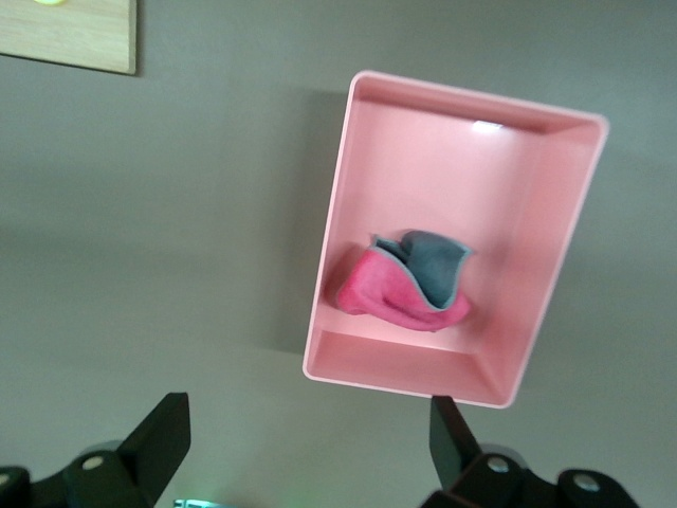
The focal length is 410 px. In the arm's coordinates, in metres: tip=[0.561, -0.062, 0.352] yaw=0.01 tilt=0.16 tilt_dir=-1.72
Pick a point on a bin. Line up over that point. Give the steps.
Bin: at (424, 382)
Going straight down, the gripper lands at: (336, 227)
Error right in the image ≈ 0.103 m
Error up in the image ≈ -0.174 m
Image right, in the arm's axes = (cos(yaw), sin(yaw)) = (cos(0.01), sin(0.01)) = (1.000, 0.010)
Image up, in the arm's axes = (-sin(yaw), cos(yaw)) = (-0.010, 1.000)
Move = error right * image right + error up * image up = 0.103 * (1.000, 0.010) + (-0.174) * (-0.010, 1.000) = (0.105, -0.173) m
New position = tip + move = (0.561, -0.062) + (0.105, -0.173) = (0.666, -0.235) m
Length of the move = sqrt(0.105^2 + (-0.173)^2) = 0.202 m
Already lined up (within 0.02 m)? 0.202 >= 0.02, so no
